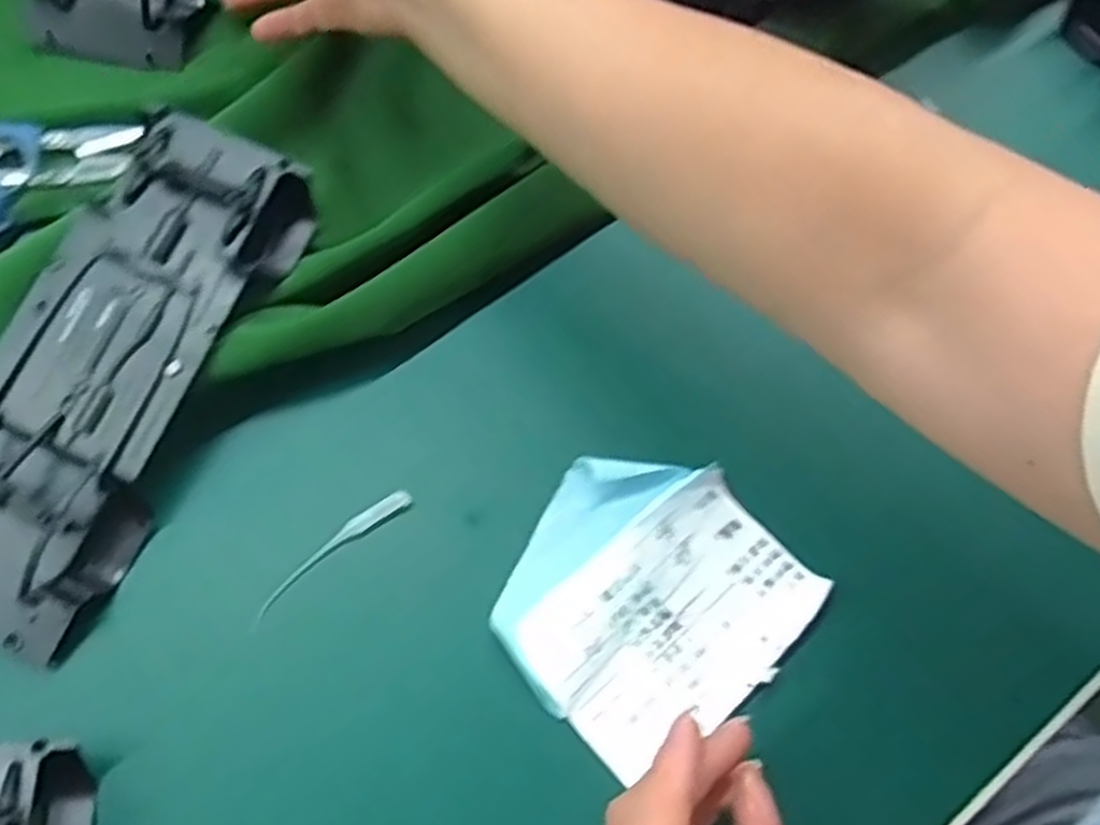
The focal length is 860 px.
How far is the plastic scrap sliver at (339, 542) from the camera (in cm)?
30.4
